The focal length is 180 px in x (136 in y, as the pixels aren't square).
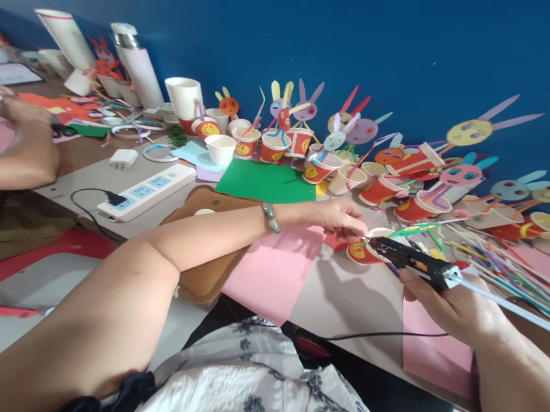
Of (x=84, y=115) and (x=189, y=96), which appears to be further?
(x=84, y=115)

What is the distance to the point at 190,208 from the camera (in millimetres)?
302

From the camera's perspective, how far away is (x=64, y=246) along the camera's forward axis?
22.22 inches

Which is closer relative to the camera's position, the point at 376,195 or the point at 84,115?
the point at 376,195

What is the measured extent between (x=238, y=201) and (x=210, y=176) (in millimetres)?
163

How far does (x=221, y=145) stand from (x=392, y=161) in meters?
0.389

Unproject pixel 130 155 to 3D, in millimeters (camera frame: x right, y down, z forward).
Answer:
(-336, -157, 405)

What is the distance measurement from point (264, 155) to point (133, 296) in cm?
43.8

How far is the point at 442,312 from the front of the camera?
0.194m

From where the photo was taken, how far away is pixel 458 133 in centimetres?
36.0

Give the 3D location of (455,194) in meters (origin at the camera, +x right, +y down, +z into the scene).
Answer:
(0.418, -0.036, 0.449)

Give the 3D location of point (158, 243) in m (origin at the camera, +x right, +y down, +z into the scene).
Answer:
(-0.151, 0.065, 0.227)

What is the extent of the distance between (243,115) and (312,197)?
1.221ft

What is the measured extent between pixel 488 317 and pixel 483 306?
0.040 ft

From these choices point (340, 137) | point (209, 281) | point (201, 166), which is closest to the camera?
point (209, 281)

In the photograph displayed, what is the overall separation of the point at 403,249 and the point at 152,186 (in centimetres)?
42.2

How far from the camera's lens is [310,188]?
466mm

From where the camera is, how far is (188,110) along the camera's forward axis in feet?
1.427

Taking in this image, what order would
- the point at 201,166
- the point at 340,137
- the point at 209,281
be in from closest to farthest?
the point at 209,281 → the point at 340,137 → the point at 201,166

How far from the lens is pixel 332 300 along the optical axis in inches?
12.03

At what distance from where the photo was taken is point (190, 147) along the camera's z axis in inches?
19.08

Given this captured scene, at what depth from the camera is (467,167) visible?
37.9 centimetres
